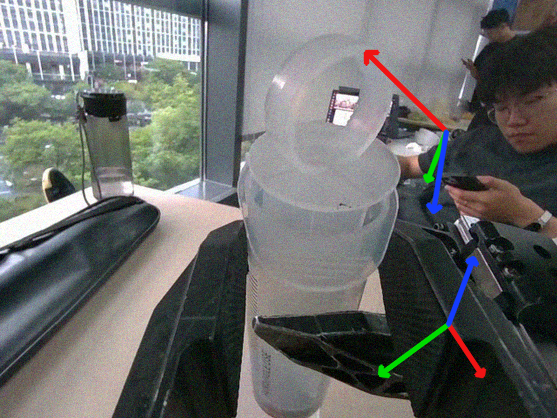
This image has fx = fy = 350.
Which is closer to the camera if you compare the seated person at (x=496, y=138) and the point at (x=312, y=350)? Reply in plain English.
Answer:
The nearer one is the point at (x=312, y=350).
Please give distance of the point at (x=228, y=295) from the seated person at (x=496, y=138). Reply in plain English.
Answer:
Estimated: 1.060 metres.
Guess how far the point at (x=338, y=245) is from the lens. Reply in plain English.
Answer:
It's roughly 0.083 metres from the lens.
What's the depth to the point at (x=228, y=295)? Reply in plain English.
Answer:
It's about 0.069 metres away.
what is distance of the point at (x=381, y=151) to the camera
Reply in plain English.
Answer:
0.089 metres.
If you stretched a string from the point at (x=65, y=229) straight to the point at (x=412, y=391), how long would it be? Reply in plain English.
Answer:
Around 0.489 metres, point to point.
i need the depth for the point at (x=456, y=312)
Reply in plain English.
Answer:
The depth is 0.061 metres.
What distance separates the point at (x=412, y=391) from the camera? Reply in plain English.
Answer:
Roughly 0.070 metres.
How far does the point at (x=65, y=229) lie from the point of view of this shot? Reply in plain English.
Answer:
I'd estimate 0.451 metres.
